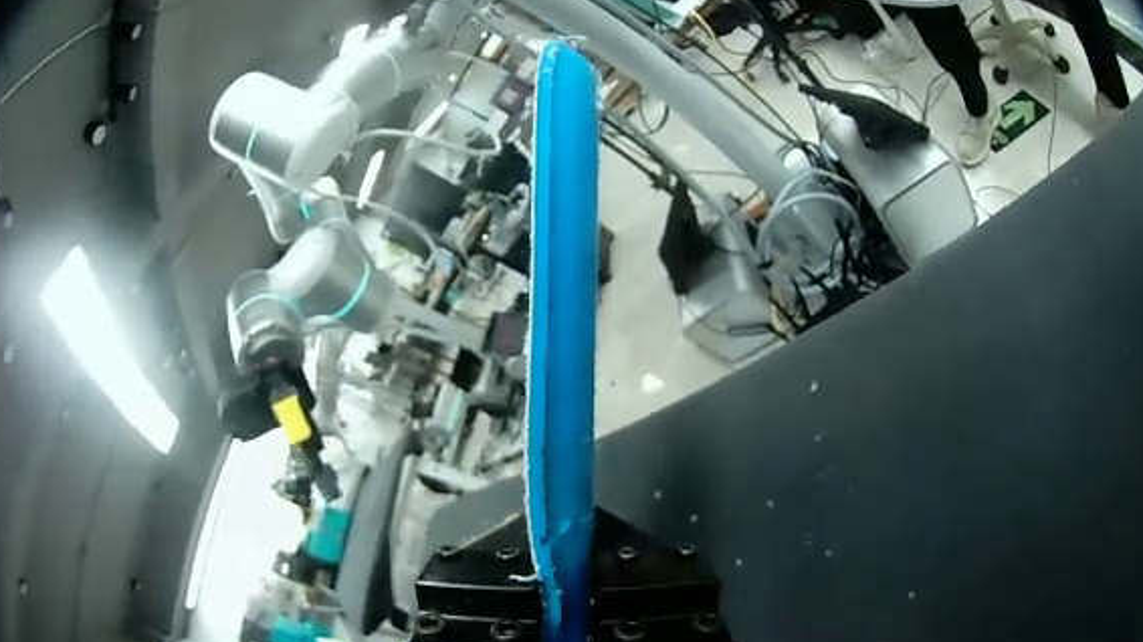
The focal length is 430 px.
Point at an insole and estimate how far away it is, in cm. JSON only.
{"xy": [558, 350], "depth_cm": 7.3}
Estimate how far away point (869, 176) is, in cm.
65.5
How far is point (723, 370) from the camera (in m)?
1.237
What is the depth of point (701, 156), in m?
1.794
